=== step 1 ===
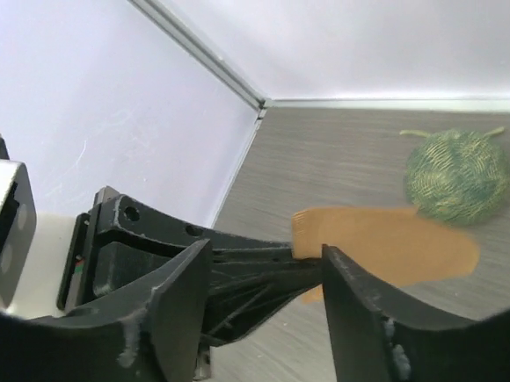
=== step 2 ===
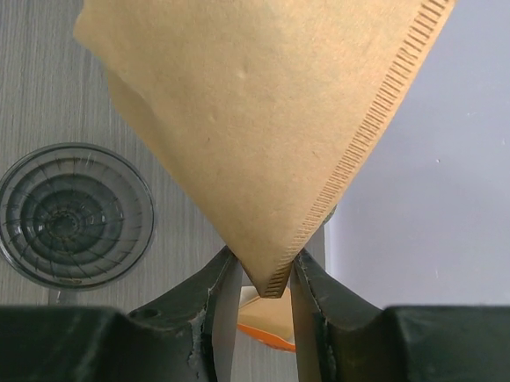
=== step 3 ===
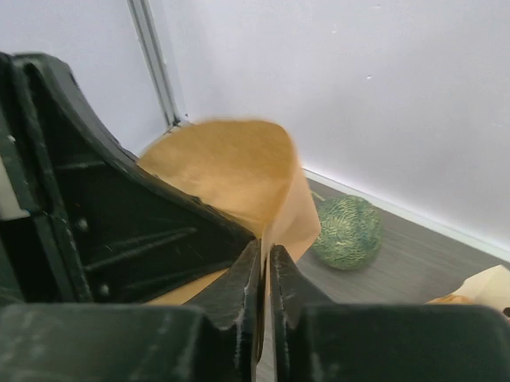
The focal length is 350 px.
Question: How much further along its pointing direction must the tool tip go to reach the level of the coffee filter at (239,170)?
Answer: 3.6 cm

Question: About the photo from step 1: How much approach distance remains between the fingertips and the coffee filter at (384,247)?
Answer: 2.3 cm

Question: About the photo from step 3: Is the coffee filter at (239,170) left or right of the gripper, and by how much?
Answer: 1.2 cm to the left

